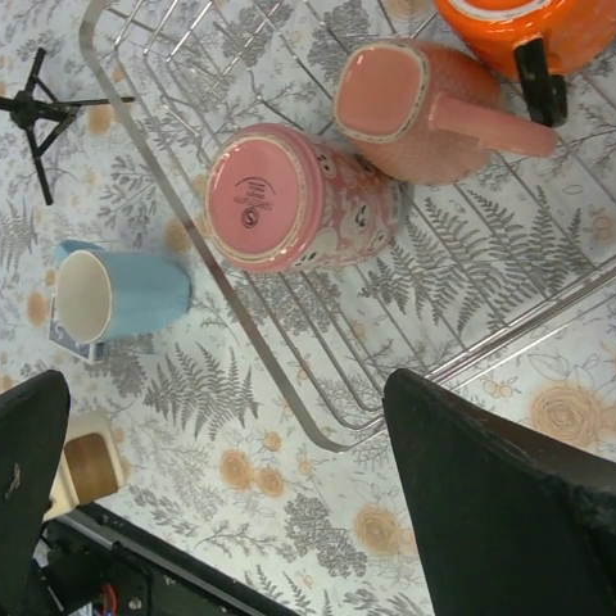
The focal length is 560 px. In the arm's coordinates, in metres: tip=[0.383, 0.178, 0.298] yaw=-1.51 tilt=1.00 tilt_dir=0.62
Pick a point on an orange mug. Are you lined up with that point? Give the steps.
Orange mug: at (534, 39)
Going straight down, the gripper lands at: (504, 315)
Gap right in the image: about 0.035 m
Gap up in the image: about 0.140 m
Image right, in the arm's axes = (cos(yaw), sin(yaw)) = (cos(-1.51), sin(-1.51)) = (0.061, -0.998)
Image up, in the arm's axes = (-sin(yaw), cos(yaw)) = (0.998, 0.061)
Move = gap right * image right + gap up * image up = 0.035 * (0.061, -0.998) + 0.140 * (0.998, 0.061) = (0.142, -0.026) m
Goal = tip + move = (0.383, 0.178) + (0.142, -0.026) = (0.525, 0.152) m
Distance to move = sqrt(0.142^2 + (-0.026)^2) = 0.144 m
Lined up (within 0.02 m)? 0.144 >= 0.02, so no
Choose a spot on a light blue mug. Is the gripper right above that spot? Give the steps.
Light blue mug: at (122, 289)
Going straight down, the gripper lands at: (504, 315)
Gap right in the image: about -0.275 m
Gap up in the image: about 0.016 m
Image right, in the arm's axes = (cos(yaw), sin(yaw)) = (cos(-1.51), sin(-1.51)) = (0.061, -0.998)
Image up, in the arm's axes = (-sin(yaw), cos(yaw)) = (0.998, 0.061)
Move = gap right * image right + gap up * image up = -0.275 * (0.061, -0.998) + 0.016 * (0.998, 0.061) = (-0.001, 0.275) m
Goal = tip + move = (0.383, 0.178) + (-0.001, 0.275) = (0.382, 0.453) m
Distance to move = sqrt((-0.001)^2 + 0.275^2) = 0.275 m
Lined up (within 0.02 m)? 0.275 >= 0.02, so no
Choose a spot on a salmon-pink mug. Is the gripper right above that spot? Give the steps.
Salmon-pink mug: at (425, 121)
Going straight down, the gripper lands at: (504, 315)
Gap right in the image: about -0.011 m
Gap up in the image: about 0.106 m
Image right, in the arm's axes = (cos(yaw), sin(yaw)) = (cos(-1.51), sin(-1.51)) = (0.061, -0.998)
Image up, in the arm's axes = (-sin(yaw), cos(yaw)) = (0.998, 0.061)
Move = gap right * image right + gap up * image up = -0.011 * (0.061, -0.998) + 0.106 * (0.998, 0.061) = (0.105, 0.017) m
Goal = tip + move = (0.383, 0.178) + (0.105, 0.017) = (0.488, 0.195) m
Distance to move = sqrt(0.105^2 + 0.017^2) = 0.106 m
Lined up (within 0.02 m)? 0.106 >= 0.02, so no
